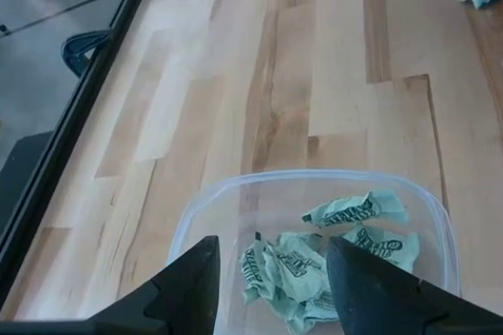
Aligning the TCP with the pale green Stevia sachet at (380, 204) requires a shift to the right.
Distance from the fingertips to the container at (259, 202): 0.14 m.
Depth-wise, along the approach, the pale green Stevia sachet at (380, 204) lies in front of the fingers by 0.07 m.
